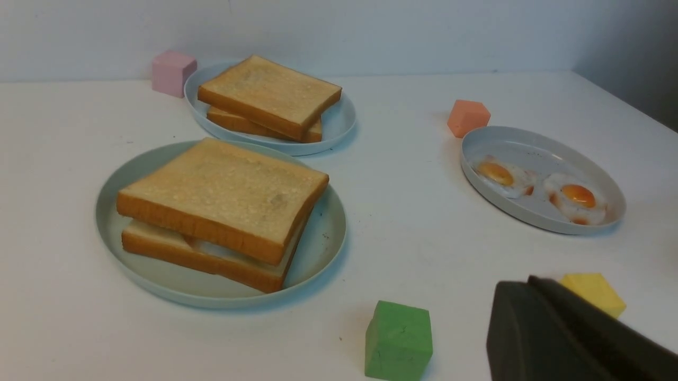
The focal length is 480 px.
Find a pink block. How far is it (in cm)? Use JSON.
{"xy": [175, 65], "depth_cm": 50.7}
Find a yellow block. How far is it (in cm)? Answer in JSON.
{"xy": [587, 283], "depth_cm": 37.5}
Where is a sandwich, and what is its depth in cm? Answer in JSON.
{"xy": [229, 120], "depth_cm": 48.3}
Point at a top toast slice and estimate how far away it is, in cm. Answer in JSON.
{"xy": [229, 196], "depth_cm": 34.0}
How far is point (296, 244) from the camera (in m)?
0.363
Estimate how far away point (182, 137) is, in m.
0.467
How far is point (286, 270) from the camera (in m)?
0.345
